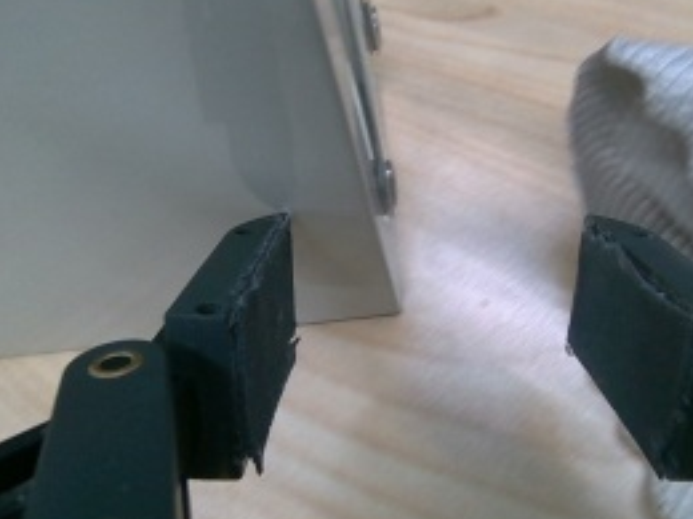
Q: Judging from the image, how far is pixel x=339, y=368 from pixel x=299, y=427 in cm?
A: 1.6
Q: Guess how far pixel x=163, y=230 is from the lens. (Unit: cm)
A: 11.0
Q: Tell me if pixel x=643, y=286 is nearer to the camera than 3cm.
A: No.
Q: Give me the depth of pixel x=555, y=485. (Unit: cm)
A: 12.0
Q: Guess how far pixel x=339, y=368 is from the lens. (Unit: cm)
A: 14.1
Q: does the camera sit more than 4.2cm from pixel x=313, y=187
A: Yes.
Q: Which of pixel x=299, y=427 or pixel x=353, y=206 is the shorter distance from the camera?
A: pixel x=353, y=206
